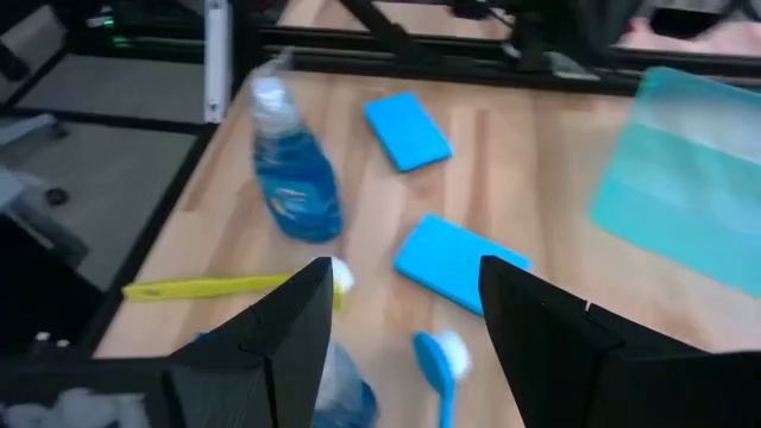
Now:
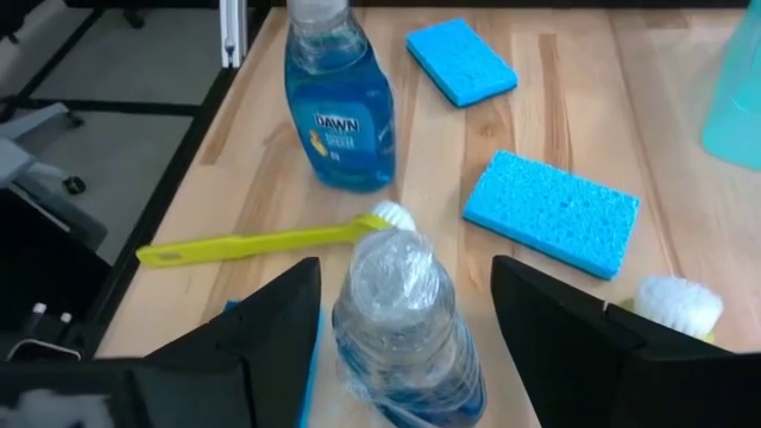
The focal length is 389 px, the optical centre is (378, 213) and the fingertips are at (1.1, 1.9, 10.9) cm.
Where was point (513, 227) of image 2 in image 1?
[430, 280]
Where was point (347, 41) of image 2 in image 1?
[298, 141]
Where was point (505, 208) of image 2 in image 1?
[426, 263]
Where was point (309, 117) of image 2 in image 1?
[271, 188]
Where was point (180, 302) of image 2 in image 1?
[157, 332]
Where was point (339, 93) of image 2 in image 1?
[293, 175]
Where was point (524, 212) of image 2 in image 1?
[440, 267]
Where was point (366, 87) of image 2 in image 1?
[314, 172]
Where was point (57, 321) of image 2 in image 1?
[54, 346]
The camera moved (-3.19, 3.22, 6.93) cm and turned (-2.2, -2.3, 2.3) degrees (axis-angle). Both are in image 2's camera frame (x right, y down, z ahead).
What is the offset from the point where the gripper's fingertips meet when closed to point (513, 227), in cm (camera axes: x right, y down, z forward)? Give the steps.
Match in image 1: (430, 280)
Lens distortion: small
Corrected for the turn = (430, 280) rotated by (2.2, 2.3, -2.3) degrees = (448, 263)
Shift in x = 448 - 513 = -65 px
Pixels from centre = 448 - 378 = 70 px
Depth = (focal length × move right - pixels from centre × move ahead) / shift = (389 × (-3.19) - 70 × 6.93) / (-65) = (-1240.91 - 485.1) / (-65) = -1726.01 / (-65) = 26.6 cm
Right of the camera = (x - centre x) × depth / focal length = (513 - 378) × 26.6 / 389 = 9.2 cm
Down from the camera = (y - centre y) × depth / focal length = (227 - 213) × 26.6 / 389 = 1.0 cm
From the fingertips = (right, down, depth) - fingertips = (9.2, 1.0, 26.6) - (1.1, 1.9, 10.9) = (8.1, -0.9, 15.7) cm
If I closed now, would that point be between the fingertips? no
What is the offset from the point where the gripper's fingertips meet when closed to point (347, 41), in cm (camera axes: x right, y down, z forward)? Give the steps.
Match in image 1: (298, 141)
Lens distortion: small
Corrected for the turn = (298, 141) rotated by (2.2, 2.3, -2.3) degrees = (310, 129)
Shift in y = 129 - 41 = 88 px
Pixels from centre = 129 - 213 = -84 px
Depth = (focal length × move down - pixels from centre × move ahead) / shift = (389 × 3.22 - (-84) × 6.93) / 88 = (1252.58 - (-582.12)) / 88 = 1834.7 / 88 = 20.8 cm
Right of the camera = (x - centre x) × depth / focal length = (347 - 378) × 20.8 / 389 = -1.7 cm
Down from the camera = (y - centre y) × depth / focal length = (41 - 213) × 20.8 / 389 = -9.2 cm
From the fingertips = (right, down, depth) - fingertips = (-1.7, -9.2, 20.8) - (1.1, 1.9, 10.9) = (-2.8, -11.1, 9.9) cm
If I closed now, would that point be between the fingertips? no
